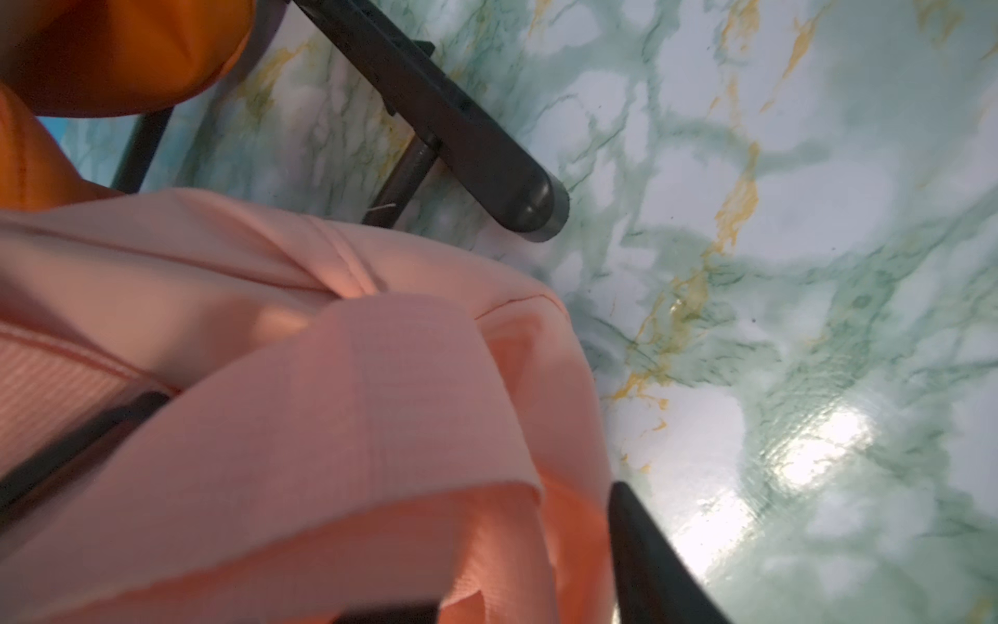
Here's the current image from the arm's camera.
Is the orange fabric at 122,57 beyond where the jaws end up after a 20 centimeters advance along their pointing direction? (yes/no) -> No.
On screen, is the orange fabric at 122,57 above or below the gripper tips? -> Above.
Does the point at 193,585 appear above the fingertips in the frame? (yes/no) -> No.
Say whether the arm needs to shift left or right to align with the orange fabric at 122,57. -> Left.
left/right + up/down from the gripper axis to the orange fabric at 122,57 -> Left: 18.5 centimeters, up: 11.1 centimeters.
